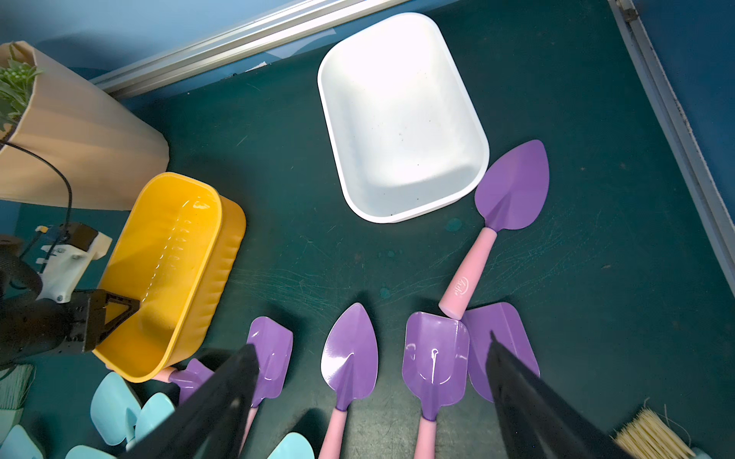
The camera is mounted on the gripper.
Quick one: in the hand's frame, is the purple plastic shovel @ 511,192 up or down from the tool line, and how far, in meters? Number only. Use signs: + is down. 0.023
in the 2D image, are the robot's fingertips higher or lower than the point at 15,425 higher
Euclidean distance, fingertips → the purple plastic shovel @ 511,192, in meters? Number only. 0.282
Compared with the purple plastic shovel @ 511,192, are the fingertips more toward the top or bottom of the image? bottom
